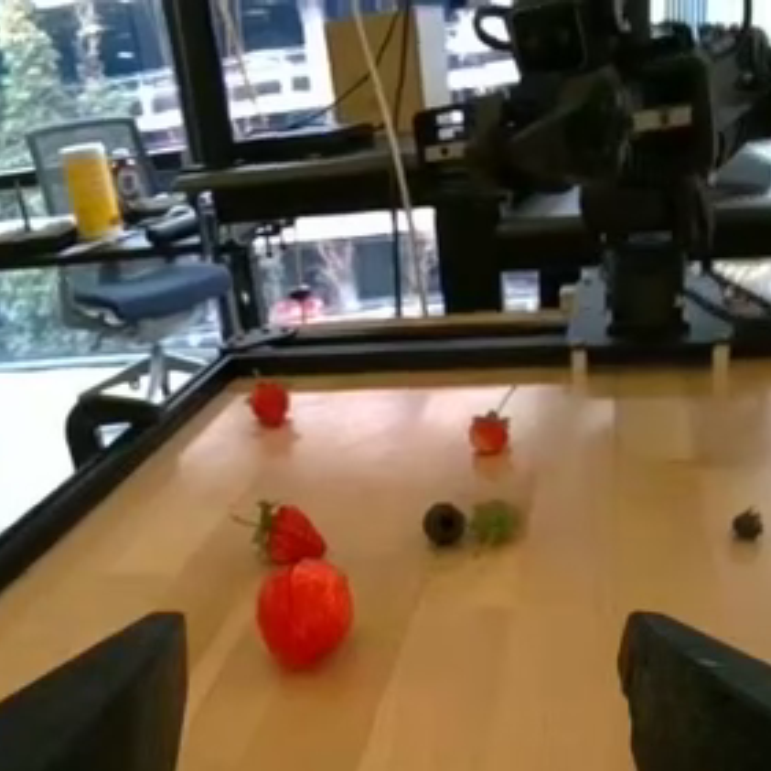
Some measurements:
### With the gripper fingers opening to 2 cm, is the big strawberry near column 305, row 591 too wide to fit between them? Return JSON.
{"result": true}

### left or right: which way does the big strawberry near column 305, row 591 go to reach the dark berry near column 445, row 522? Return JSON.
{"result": "right"}

